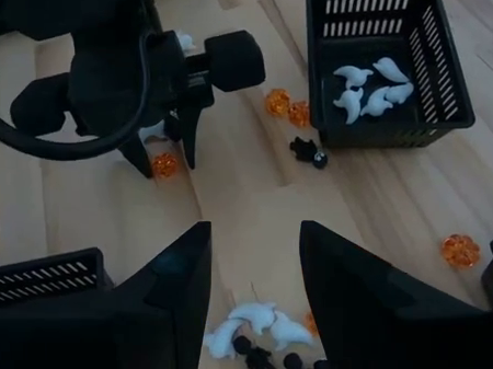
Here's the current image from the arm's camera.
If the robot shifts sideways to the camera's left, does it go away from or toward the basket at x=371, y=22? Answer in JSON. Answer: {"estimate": "away from"}
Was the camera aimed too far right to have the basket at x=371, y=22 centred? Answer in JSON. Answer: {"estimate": "no"}
